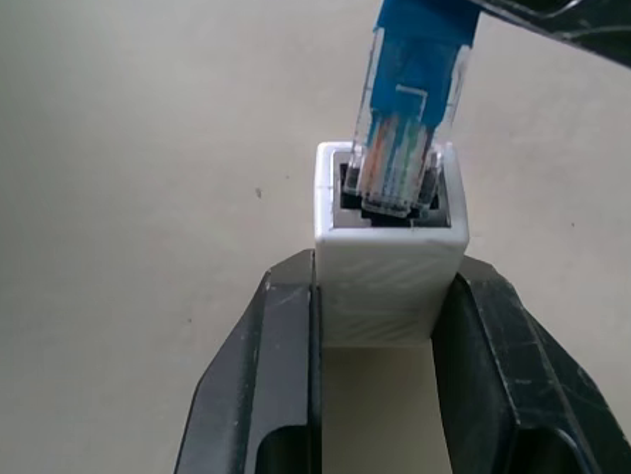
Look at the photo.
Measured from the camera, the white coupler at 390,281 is 82 mm away.
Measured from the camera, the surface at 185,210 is 112 mm away.
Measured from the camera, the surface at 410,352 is 103 mm away.
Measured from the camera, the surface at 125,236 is 108 mm away.
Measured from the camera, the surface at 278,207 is 115 mm away.
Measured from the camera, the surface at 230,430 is 62 mm away.
